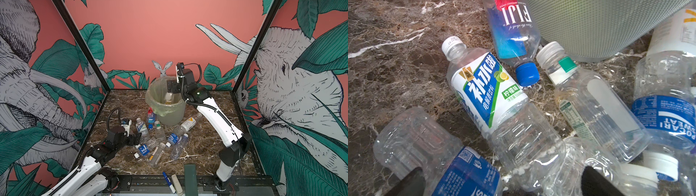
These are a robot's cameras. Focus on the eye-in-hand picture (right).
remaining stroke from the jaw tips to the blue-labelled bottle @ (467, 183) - 3.3 cm
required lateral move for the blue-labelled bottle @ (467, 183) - Left
